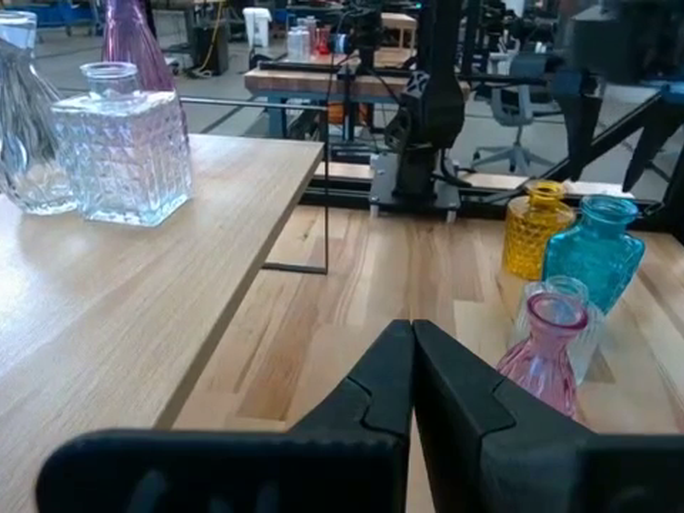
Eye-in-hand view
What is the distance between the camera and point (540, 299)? ~29.0 centimeters
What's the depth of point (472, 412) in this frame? ~6.2 centimeters
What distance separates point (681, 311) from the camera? ~45.8 centimeters
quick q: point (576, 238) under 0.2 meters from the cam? nope
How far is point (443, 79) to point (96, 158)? ~42.3 centimeters
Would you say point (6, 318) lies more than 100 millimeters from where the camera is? yep
